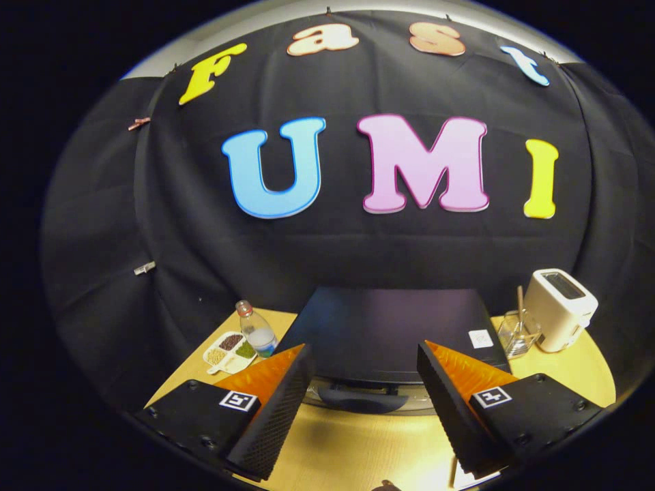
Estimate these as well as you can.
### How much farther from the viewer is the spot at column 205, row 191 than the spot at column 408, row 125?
23.2 cm

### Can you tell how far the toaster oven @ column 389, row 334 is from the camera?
35.0 cm

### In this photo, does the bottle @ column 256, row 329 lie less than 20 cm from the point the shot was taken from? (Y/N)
N

